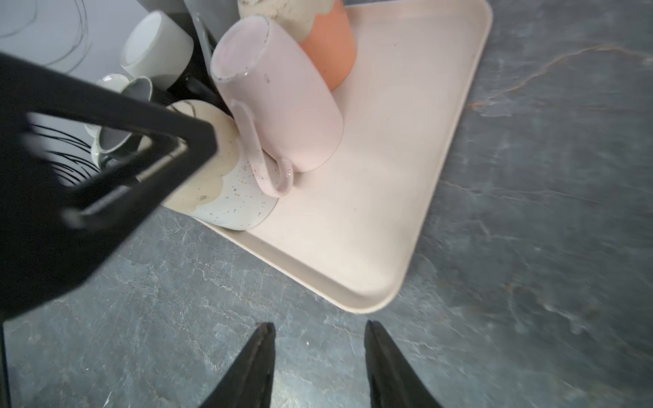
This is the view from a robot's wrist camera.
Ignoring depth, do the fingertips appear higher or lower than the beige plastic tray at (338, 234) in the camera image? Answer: lower
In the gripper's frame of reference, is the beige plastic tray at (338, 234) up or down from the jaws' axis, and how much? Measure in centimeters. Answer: down by 2.4 centimetres
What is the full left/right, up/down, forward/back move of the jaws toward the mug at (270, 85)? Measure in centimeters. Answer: left by 3.0 centimetres, up by 8.4 centimetres, forward by 10.7 centimetres
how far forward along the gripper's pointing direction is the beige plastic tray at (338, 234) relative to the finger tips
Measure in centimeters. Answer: 10.2 centimetres
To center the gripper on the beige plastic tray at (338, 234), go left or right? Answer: right
